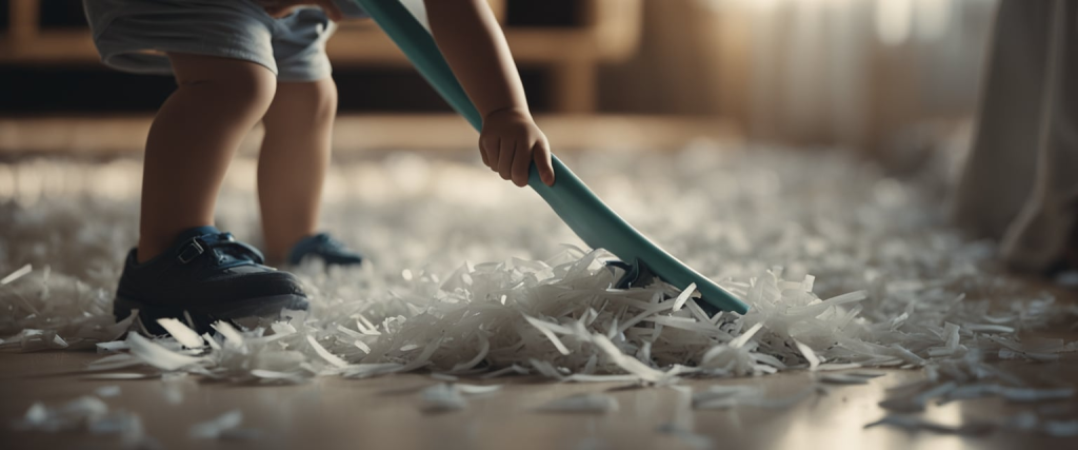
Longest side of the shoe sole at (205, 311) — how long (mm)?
144 millimeters

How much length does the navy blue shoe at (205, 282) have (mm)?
136 millimeters

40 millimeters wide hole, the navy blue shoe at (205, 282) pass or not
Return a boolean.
false

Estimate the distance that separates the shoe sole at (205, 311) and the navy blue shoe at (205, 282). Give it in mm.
21 millimeters

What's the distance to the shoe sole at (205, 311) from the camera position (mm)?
1092 millimeters

